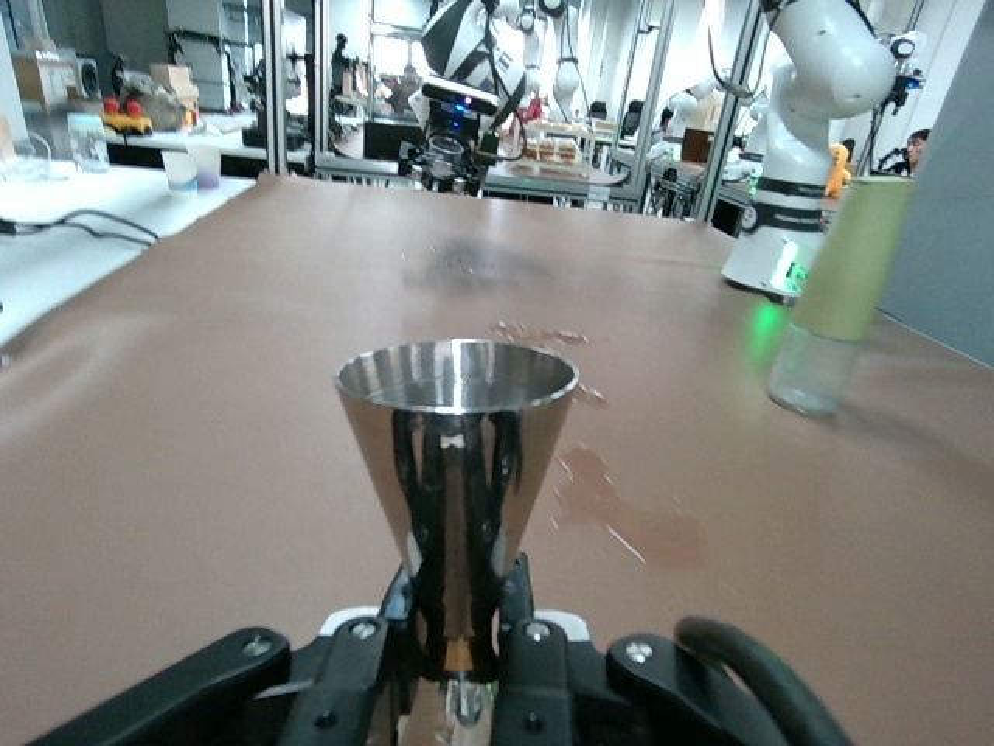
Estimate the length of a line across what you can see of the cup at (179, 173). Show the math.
Physical size: about 8.1 cm
Opposite edges: (179, 153), (179, 193)
Apparent size = 193 - 153 = 40 px
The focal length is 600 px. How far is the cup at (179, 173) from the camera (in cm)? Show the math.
Distance from the camera = focal length * physical size / apparent size = 600 * 8.1 / 40 = 121.5 cm
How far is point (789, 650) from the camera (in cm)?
33.6
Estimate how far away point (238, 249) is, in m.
0.918
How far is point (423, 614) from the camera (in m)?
0.125
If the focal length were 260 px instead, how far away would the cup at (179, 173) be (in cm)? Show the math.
Distance from the camera = focal length * physical size / apparent size = 260 * 8.1 / 40 = 52.6 cm
